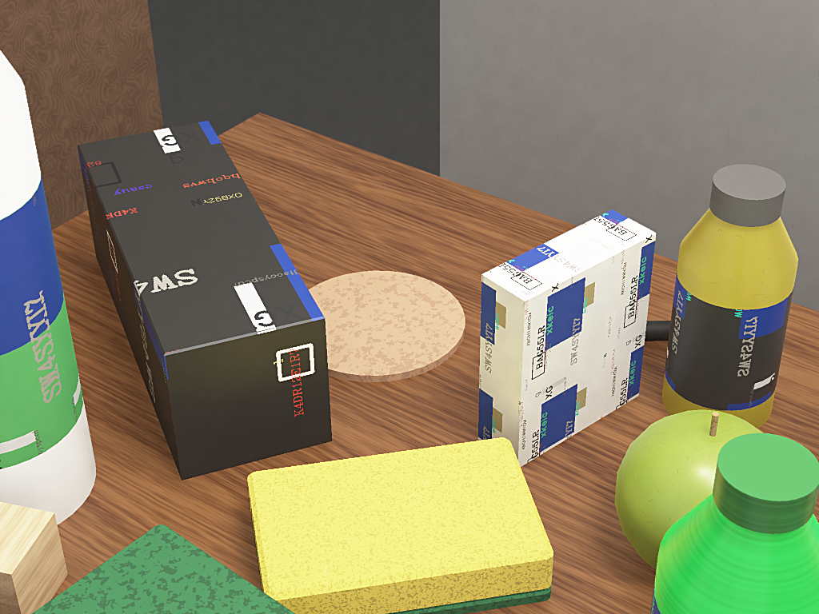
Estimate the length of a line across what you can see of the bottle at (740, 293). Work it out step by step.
Physical size ~ 4.9 cm
Opposite edges: (675, 284), (790, 301)
Apparent size = sqrt((790 - 675)**2 + (301 - 284)**2) = 116 px
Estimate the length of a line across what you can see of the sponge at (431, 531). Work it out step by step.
Physical size ~ 11.2 cm
Opposite edges: (256, 556), (539, 517)
Apparent size = sqrt((539 - 256)**2 + (556 - 517)**2) = 286 px
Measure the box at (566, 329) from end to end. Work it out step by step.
Physical size ~ 9.7 cm
Opposite edges: (563, 441), (569, 231)
Apparent size = sqrt((569 - 563)**2 + (441 - 231)**2) = 210 px
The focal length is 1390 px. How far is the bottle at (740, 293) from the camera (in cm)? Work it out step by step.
Distance from the camera = focal length * physical size / apparent size = 1390 * 4.9 / 116 = 58.7 cm
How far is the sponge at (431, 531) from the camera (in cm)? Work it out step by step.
Distance from the camera = focal length * physical size / apparent size = 1390 * 11.2 / 286 = 54.4 cm
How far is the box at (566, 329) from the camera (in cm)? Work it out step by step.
Distance from the camera = focal length * physical size / apparent size = 1390 * 9.7 / 210 = 64.2 cm
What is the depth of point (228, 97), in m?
2.26
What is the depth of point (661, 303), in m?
0.72
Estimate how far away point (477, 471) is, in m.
0.57
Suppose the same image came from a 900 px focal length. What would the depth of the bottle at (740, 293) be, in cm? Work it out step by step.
Distance from the camera = focal length * physical size / apparent size = 900 * 4.9 / 116 = 38.0 cm
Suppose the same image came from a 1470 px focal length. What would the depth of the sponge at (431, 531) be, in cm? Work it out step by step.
Distance from the camera = focal length * physical size / apparent size = 1470 * 11.2 / 286 = 57.6 cm
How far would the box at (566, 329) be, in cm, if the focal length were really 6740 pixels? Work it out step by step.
Distance from the camera = focal length * physical size / apparent size = 6740 * 9.7 / 210 = 311.3 cm
